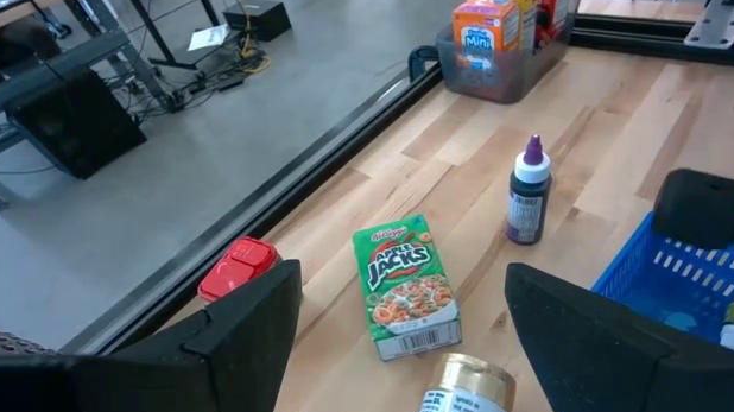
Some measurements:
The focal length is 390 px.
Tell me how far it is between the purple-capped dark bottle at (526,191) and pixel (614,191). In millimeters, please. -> As the crow flies, the purple-capped dark bottle at (526,191) to pixel (614,191) is 143 millimeters.
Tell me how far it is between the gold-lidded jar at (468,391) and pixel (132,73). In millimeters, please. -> As the crow flies, the gold-lidded jar at (468,391) to pixel (132,73) is 3403 millimeters.
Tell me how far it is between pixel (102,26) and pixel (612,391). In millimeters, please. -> As the crow flies, pixel (102,26) to pixel (612,391) is 3535 millimeters.
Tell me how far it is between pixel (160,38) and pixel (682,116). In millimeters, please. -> As the crow flies, pixel (160,38) to pixel (682,116) is 3691 millimeters.
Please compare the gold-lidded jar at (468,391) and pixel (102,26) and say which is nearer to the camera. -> Of the gold-lidded jar at (468,391) and pixel (102,26), the lower depth value goes to the gold-lidded jar at (468,391).
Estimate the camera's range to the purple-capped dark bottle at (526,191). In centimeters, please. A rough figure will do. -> Relative to the camera, the purple-capped dark bottle at (526,191) sits at a depth of 33 centimeters.
